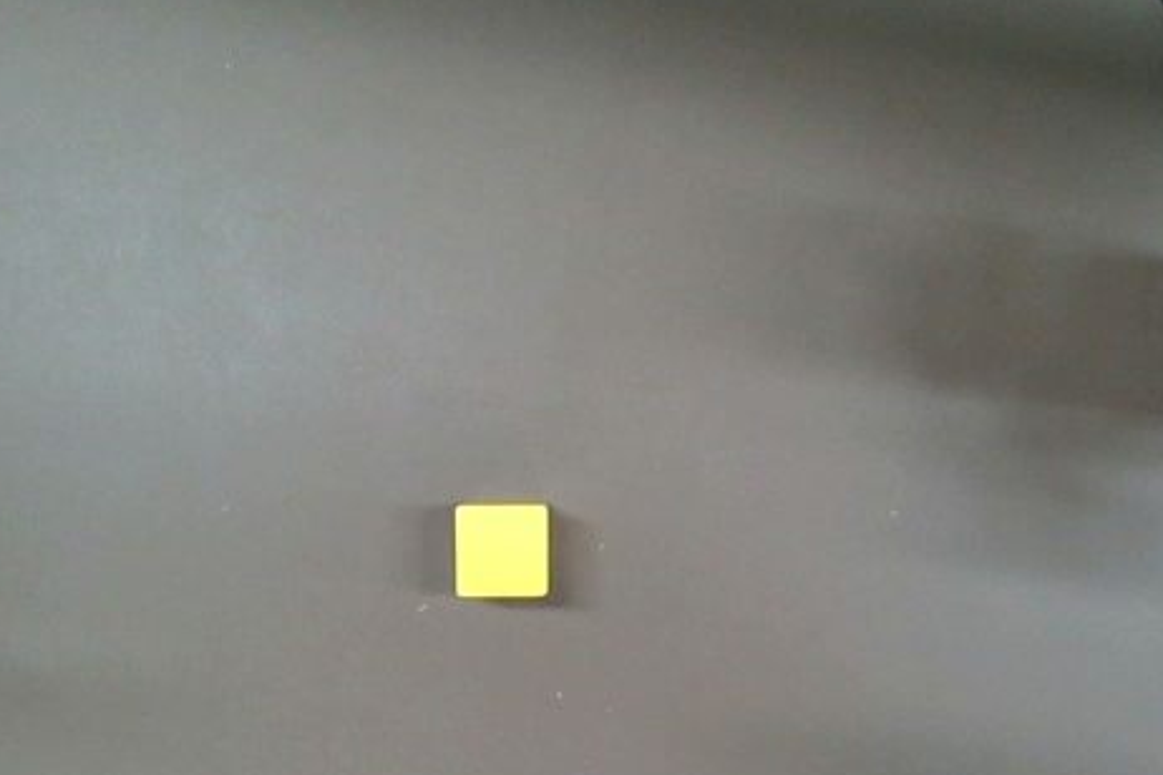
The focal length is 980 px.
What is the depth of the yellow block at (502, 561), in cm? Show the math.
Physical size ≈ 5.0 cm
Edges: (502, 504), (502, 597)
Apparent size = 597 - 504 = 93 px
Depth = focal length × physical size / apparent size = 980 × 5.0 / 93 = 52.7 cm
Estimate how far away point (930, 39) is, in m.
0.55
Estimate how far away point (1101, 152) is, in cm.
55.5
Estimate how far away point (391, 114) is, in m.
0.55
